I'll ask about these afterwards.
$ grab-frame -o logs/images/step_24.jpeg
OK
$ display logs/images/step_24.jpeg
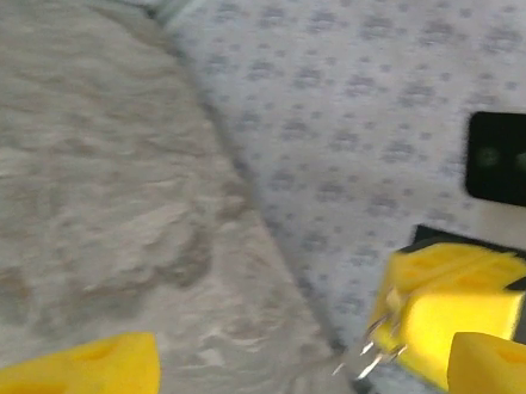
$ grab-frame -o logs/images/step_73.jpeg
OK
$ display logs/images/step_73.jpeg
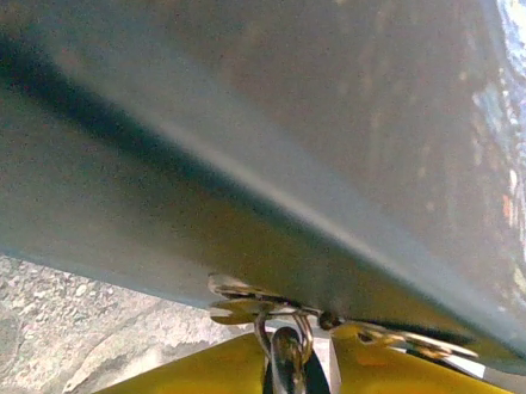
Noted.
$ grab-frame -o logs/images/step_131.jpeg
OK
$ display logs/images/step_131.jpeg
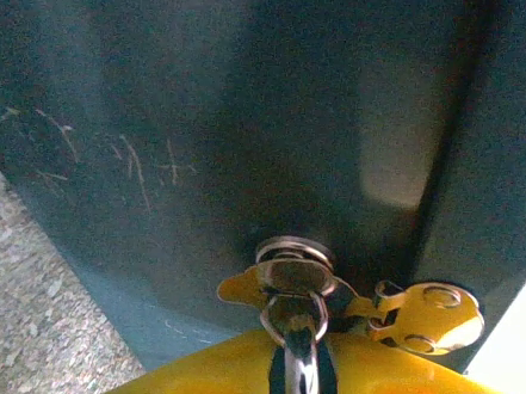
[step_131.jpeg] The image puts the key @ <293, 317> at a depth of 7.2 cm.
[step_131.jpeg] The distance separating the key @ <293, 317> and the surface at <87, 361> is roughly 5.8 cm.
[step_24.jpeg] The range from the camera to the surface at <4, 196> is 44.4 cm.
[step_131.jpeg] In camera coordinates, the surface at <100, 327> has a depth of 11.0 cm.
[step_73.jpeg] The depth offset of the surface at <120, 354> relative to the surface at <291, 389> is 6.8 cm.
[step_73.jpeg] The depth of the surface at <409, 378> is 7.0 cm.
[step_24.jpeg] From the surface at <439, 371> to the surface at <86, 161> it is 47.7 cm.
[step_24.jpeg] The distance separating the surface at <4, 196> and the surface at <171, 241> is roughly 19.2 cm.
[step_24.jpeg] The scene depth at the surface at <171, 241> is 57.7 cm.
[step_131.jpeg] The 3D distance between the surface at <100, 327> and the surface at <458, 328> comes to 7.8 cm.
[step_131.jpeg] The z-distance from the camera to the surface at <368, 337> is 8.0 cm.
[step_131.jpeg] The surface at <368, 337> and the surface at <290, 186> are 3.6 cm apart.
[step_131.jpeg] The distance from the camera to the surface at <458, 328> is 7.1 cm.
